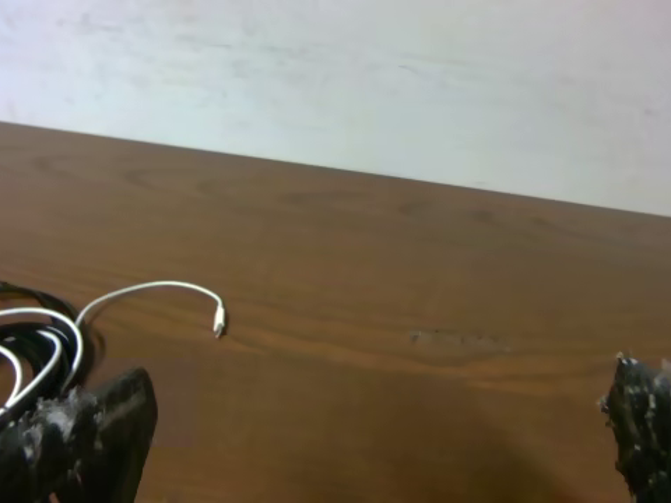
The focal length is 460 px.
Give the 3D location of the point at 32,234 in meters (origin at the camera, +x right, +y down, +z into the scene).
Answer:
(-0.275, -0.016, 0.435)

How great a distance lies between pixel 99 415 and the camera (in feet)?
0.263

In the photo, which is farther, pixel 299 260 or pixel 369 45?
pixel 369 45

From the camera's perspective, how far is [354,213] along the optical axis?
51.7cm

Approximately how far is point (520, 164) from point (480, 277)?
23.2cm

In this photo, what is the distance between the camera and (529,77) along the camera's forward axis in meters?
0.523

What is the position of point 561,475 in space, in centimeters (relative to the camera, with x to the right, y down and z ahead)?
(13.4, 13.3, 25.8)

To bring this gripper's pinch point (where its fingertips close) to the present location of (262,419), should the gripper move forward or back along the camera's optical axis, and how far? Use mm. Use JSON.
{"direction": "forward", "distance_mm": 187}

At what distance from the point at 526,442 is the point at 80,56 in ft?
2.140

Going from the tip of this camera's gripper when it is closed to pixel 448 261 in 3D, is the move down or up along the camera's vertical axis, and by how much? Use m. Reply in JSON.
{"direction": "up", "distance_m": 0.024}

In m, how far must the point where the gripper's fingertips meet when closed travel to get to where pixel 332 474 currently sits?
0.183

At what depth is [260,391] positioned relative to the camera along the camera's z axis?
0.301 meters

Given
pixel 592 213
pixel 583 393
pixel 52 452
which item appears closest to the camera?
pixel 52 452

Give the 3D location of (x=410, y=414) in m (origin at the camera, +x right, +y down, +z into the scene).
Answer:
(0.049, 0.105, 0.291)

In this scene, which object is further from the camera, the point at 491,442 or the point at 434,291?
the point at 434,291

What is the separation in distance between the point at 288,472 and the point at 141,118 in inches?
20.81

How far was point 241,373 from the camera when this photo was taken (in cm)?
31.2

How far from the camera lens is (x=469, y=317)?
1.229 ft

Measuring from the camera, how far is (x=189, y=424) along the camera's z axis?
0.909 ft

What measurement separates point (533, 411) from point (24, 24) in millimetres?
704

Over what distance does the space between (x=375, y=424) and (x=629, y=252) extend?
38.8 centimetres

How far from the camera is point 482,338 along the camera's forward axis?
1.166 ft

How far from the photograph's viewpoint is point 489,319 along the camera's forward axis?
1.235 feet

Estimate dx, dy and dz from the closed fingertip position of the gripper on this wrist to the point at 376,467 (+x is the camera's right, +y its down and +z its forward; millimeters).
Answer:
(17, 90, 164)

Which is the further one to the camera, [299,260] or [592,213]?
[592,213]

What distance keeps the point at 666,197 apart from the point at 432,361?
18.28 inches

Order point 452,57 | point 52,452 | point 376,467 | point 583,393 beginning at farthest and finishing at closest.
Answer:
point 452,57 > point 583,393 > point 376,467 > point 52,452
